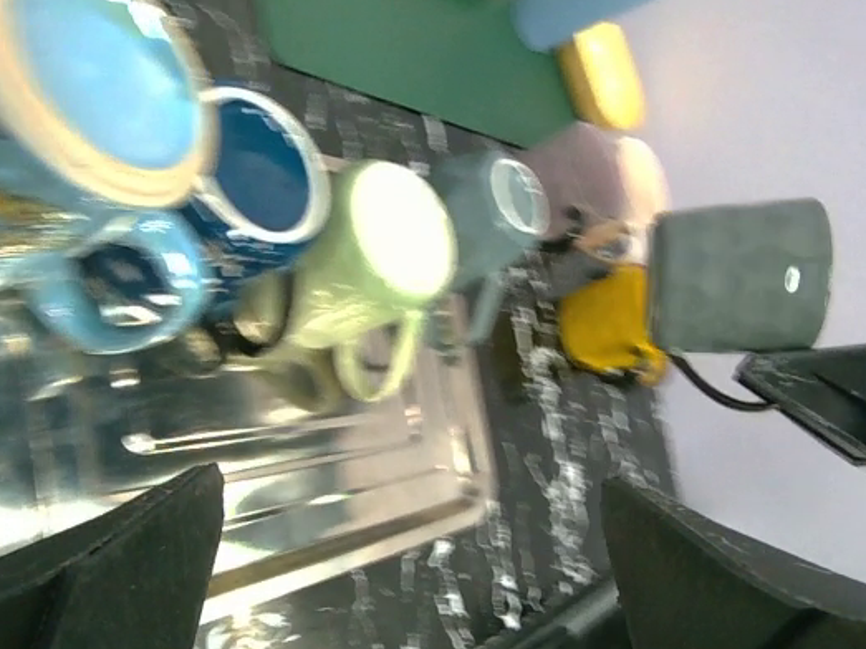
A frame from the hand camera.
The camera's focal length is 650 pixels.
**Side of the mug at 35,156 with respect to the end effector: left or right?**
For the mug at 35,156, it's left.

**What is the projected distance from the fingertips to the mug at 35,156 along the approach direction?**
Approximately 83 millimetres.

